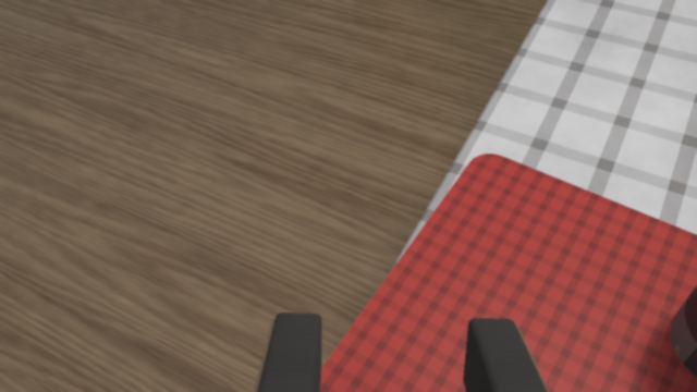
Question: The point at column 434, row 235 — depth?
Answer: The depth is 15.5 in.

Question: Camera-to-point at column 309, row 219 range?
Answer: Maybe 47.4 in.

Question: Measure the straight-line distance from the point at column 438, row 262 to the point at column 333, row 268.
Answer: Close to 29.9 in.

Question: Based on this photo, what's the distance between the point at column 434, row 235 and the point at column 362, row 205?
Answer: Best guess: 32.4 in.

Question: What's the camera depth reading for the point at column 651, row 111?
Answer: The depth is 17.8 in.

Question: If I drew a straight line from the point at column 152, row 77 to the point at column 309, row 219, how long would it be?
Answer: I'd say 24.0 in.

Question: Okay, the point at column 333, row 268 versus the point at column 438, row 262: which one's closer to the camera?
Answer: Pretty sure it's the point at column 438, row 262.

